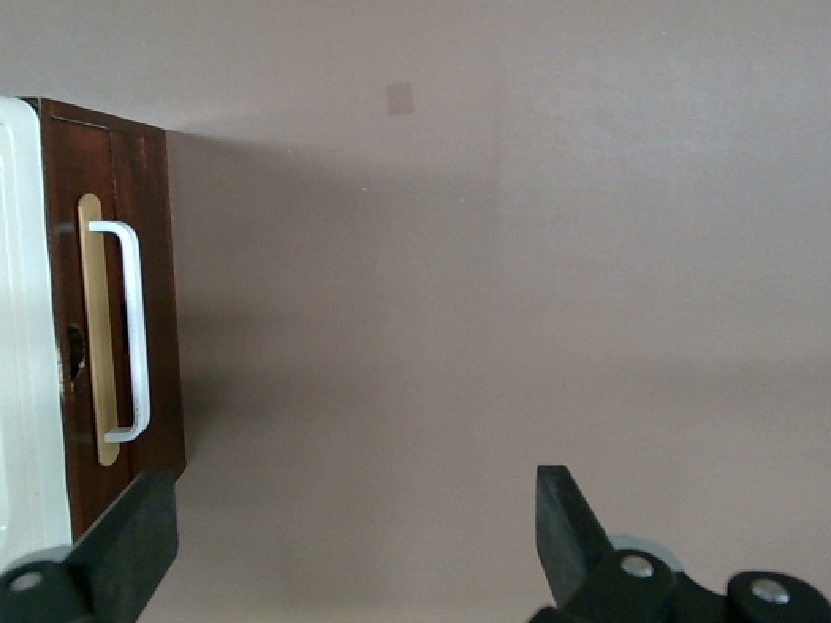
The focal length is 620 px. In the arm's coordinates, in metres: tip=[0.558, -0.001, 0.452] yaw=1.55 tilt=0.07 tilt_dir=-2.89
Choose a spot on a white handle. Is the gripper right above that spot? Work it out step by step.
White handle: at (136, 329)
Where the gripper would land: (390, 261)
Gap right in the image ≈ -0.204 m
Gap up in the image ≈ -0.041 m
Image right, in the arm's axes = (cos(yaw), sin(yaw)) = (cos(1.55), sin(1.55)) = (0.021, 1.000)
Image up, in the arm's axes = (-sin(yaw), cos(yaw)) = (-1.000, 0.021)
Move = gap right · image right + gap up · image up = -0.204 · (0.021, 1.000) + (-0.041) · (-1.000, 0.021) = (0.037, -0.205) m
New position = tip + move = (0.558, -0.001) + (0.037, -0.205) = (0.595, -0.206) m
Length of the move = √(0.037² + (-0.205)²) = 0.208 m
Lined up (within 0.02 m)? 0.208 ≥ 0.02, so no
